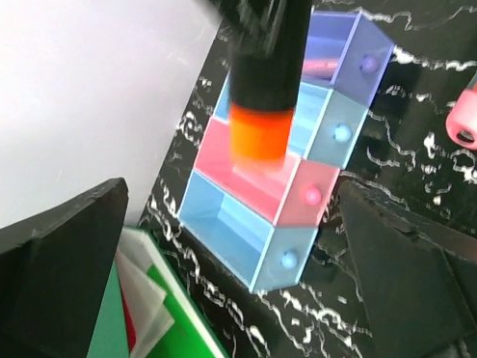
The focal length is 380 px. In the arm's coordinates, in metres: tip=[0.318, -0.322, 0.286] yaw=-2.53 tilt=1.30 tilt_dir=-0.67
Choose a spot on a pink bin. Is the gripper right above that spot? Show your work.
Pink bin: pixel (299, 194)
Where the gripper would land: (454, 230)
Offset right in the image ≈ -0.125 m
Offset up in the image ≈ 0.038 m
Image right, in the arm's axes = (cos(yaw), sin(yaw)) = (cos(-2.53), sin(-2.53)) = (-0.819, -0.574)
Image up, in the arm's axes = (-sin(yaw), cos(yaw)) = (0.574, -0.819)
Move = offset right × image right + offset up × image up = -0.125 × (-0.819, -0.574) + 0.038 × (0.574, -0.819) = (0.124, 0.041) m
New position = tip + move = (0.318, -0.322) + (0.124, 0.041) = (0.442, -0.281) m
Distance to move = √(0.124² + 0.041²) = 0.131 m
Lined up (within 0.02 m)? 0.131 ≥ 0.02, so no
